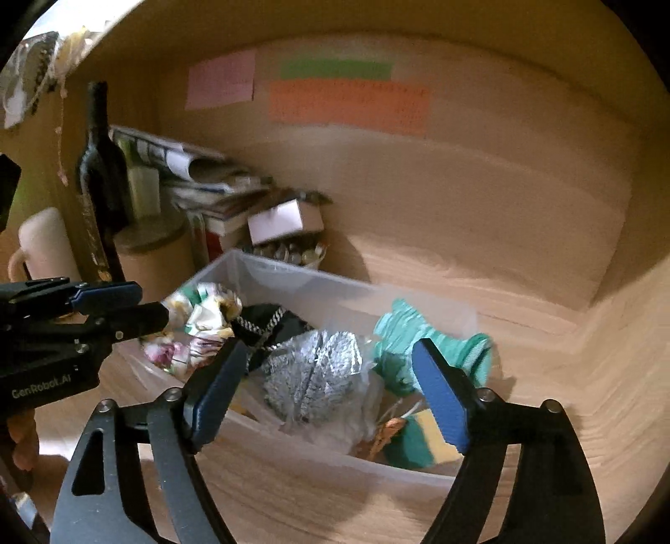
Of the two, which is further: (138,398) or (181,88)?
(181,88)

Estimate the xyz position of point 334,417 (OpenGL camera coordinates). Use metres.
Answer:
(0.003, -0.083, -0.139)

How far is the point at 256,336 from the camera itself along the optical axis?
0.233 meters

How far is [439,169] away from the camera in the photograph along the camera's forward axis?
261mm

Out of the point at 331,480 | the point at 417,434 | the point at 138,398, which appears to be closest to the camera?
the point at 417,434

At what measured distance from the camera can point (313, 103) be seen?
0.889 ft

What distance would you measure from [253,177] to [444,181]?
25.1 centimetres

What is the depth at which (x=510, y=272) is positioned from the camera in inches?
11.05

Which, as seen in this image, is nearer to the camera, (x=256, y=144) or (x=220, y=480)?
(x=220, y=480)

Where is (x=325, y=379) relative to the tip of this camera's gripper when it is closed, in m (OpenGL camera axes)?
(-0.003, -0.020, -0.008)

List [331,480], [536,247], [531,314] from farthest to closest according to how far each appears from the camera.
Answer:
[531,314], [536,247], [331,480]

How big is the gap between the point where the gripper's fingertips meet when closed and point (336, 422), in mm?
52

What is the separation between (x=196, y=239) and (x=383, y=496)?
0.332 meters

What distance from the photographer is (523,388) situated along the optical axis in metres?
0.213

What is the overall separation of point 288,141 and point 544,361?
1.491 feet

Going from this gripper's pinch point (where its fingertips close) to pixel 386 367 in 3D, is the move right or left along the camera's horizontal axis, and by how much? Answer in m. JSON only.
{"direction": "right", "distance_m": 0.043}

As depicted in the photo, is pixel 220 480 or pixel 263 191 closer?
pixel 220 480

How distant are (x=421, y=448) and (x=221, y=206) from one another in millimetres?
291

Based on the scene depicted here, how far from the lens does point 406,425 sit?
132 millimetres

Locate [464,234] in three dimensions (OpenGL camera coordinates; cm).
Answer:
(16.6, 5.4, -28.6)

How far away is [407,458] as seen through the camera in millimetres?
121

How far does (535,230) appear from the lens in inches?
9.54

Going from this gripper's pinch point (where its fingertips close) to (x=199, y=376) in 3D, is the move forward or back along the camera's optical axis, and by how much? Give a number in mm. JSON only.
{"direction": "back", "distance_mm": 51}

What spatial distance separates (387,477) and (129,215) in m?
0.343

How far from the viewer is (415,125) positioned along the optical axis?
245mm

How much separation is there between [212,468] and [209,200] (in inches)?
10.16

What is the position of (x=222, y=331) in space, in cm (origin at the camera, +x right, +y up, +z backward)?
(-7.4, -3.6, -16.6)
